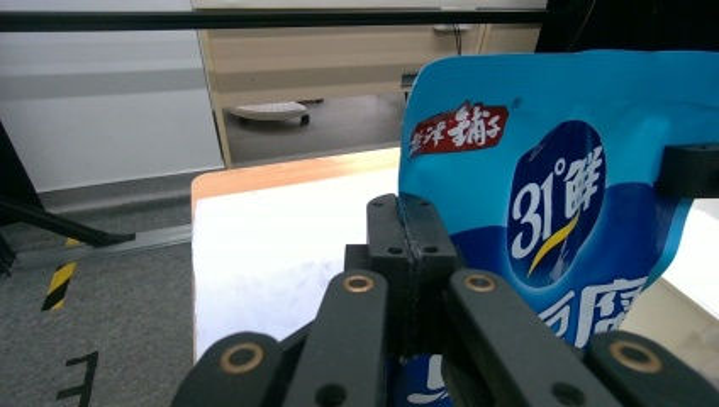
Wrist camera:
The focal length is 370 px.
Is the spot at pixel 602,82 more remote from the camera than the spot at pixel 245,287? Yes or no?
No.
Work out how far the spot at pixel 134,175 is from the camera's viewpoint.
142 cm.
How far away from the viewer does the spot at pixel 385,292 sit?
7 cm.
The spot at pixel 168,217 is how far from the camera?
138 cm.
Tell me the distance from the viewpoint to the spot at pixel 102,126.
128 cm.
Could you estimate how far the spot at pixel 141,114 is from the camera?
130 cm.
